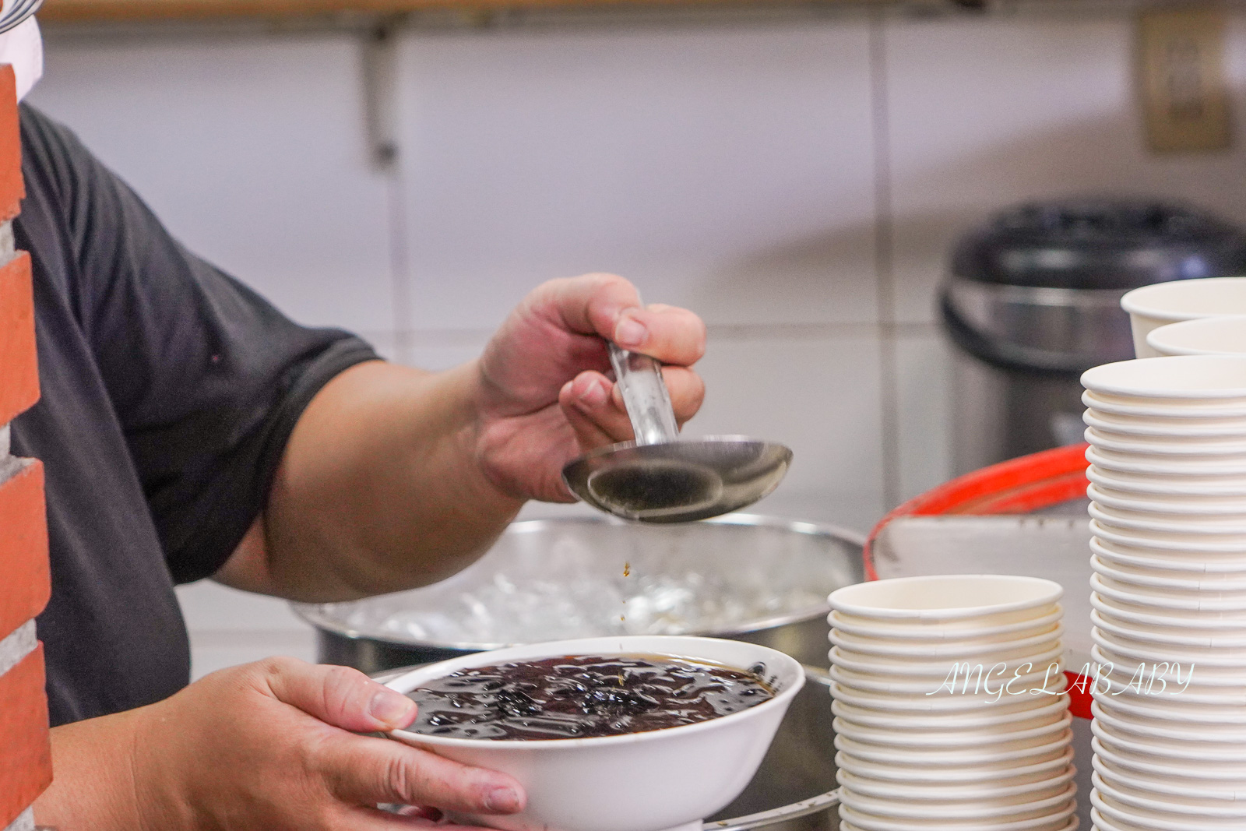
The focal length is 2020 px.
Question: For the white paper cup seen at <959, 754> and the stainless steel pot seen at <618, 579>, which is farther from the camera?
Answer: the stainless steel pot

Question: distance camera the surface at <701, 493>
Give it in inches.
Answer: approx. 37.0 inches

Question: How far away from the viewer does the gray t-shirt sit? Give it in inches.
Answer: approx. 44.7 inches

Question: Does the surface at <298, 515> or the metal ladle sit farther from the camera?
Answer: the surface at <298, 515>

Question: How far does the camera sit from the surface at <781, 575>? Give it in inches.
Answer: approx. 45.8 inches

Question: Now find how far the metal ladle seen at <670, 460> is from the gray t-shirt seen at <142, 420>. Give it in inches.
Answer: approx. 14.0 inches

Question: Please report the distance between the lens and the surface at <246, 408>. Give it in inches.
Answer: approx. 45.1 inches

